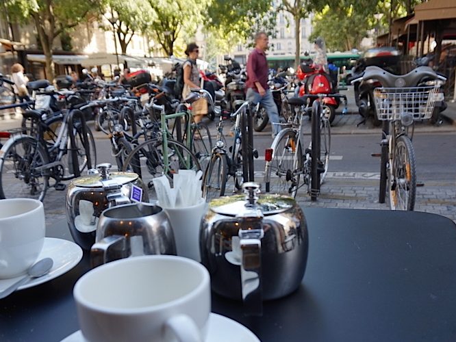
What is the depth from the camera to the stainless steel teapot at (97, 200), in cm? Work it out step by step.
Edges: (70, 234), (140, 177)
Actual span across the line of sight ~ 25.1 cm
Span in pixels = sqrt((140 - 70)**2 + (234 - 177)**2) = 90 px
Focal length ~ 420 px
Depth = focal length * actual span / span in pixels = 420 * 25.1 / 90 = 117.1 cm
